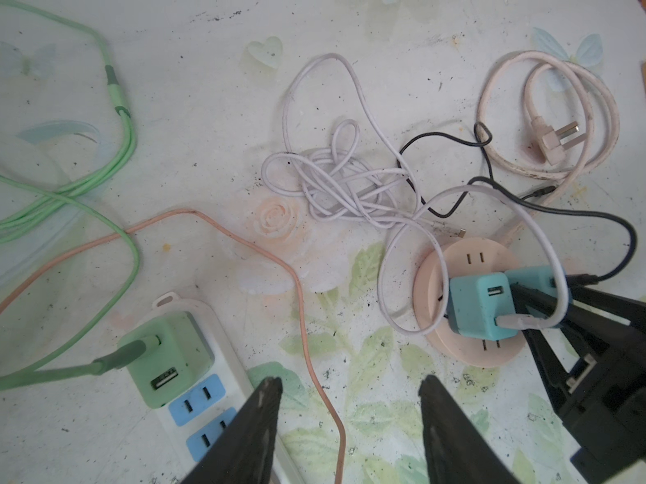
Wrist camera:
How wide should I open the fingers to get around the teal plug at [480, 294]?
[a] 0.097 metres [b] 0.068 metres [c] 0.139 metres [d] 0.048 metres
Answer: [d]
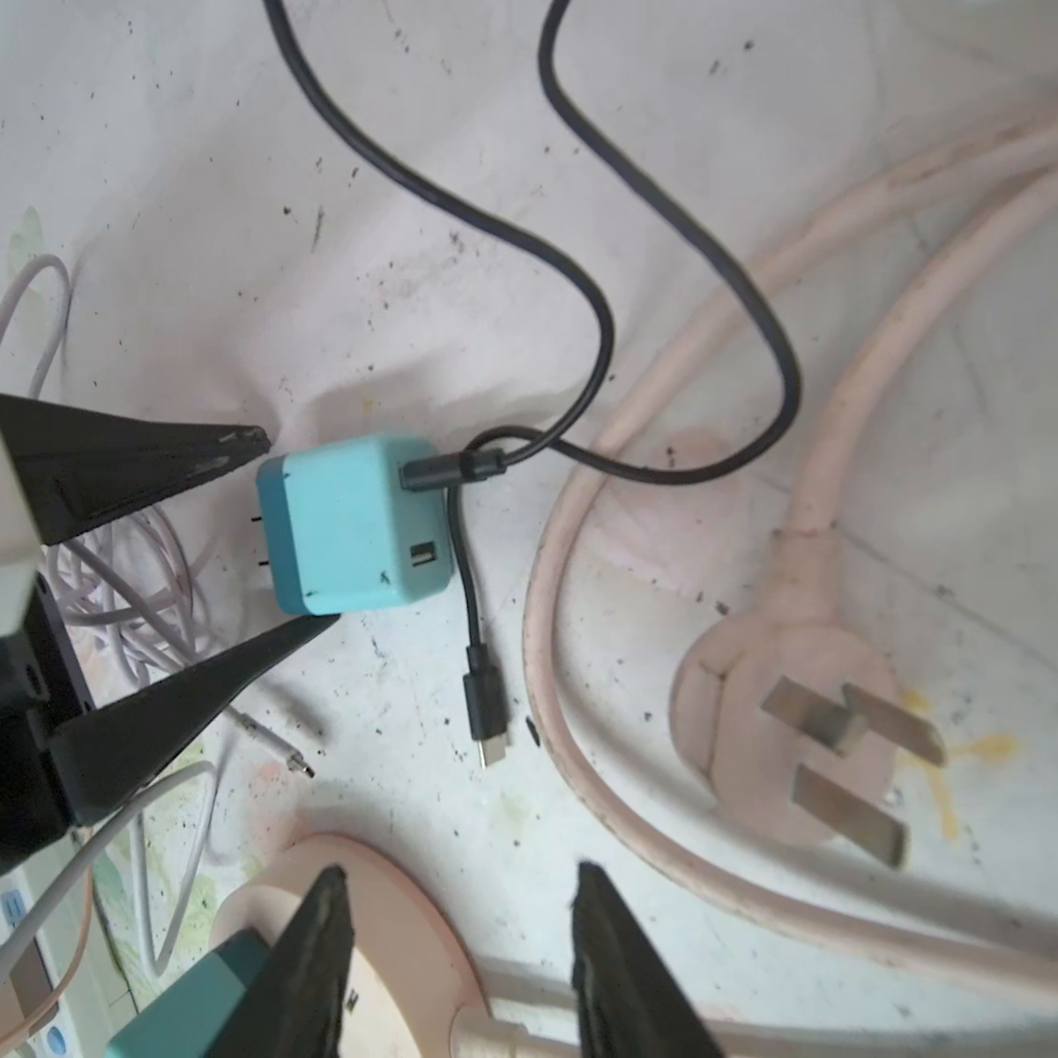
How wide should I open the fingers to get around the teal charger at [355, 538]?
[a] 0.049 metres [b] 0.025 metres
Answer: [a]
